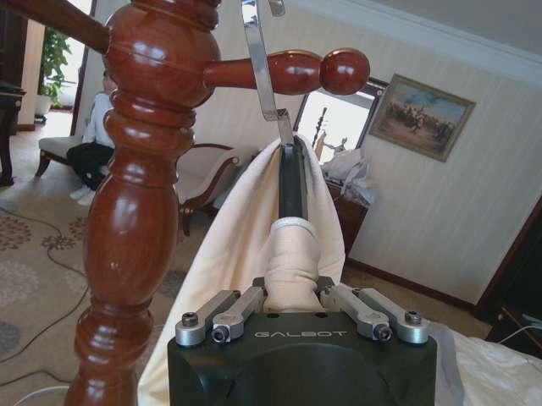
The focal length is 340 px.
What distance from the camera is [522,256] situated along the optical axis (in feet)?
10.436

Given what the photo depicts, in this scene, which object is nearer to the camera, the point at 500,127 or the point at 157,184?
the point at 157,184

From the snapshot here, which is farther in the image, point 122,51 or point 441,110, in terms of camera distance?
point 441,110

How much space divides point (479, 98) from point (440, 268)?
5.636ft

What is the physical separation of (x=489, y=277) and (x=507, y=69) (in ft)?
6.630

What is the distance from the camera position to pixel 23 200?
2.653 meters

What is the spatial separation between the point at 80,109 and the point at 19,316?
2765 millimetres

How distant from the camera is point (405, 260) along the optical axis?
354.7 cm

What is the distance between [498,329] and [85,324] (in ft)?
8.959

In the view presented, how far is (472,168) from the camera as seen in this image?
3.216 metres

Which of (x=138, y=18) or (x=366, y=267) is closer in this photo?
(x=138, y=18)

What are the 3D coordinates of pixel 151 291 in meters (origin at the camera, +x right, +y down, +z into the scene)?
(-0.111, 0.076, 0.303)

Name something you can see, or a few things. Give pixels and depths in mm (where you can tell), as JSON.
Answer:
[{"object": "dark-red wooden post", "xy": [139, 211], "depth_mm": 273}, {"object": "black clothes hanger", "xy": [292, 182]}]

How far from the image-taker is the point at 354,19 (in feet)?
10.020

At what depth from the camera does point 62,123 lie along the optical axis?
483.8 cm

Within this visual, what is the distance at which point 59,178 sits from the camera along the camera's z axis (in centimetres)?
325.1

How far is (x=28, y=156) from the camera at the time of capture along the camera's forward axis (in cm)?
350.9

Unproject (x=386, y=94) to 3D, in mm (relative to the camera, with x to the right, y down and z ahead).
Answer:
(1084, -1083, 3168)
